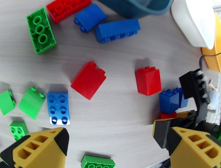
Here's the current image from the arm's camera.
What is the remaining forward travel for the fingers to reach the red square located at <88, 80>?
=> 7.1 cm
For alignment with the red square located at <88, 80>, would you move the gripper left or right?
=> left
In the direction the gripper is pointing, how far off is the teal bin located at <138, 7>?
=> 8.9 cm
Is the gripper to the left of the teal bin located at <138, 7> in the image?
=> yes
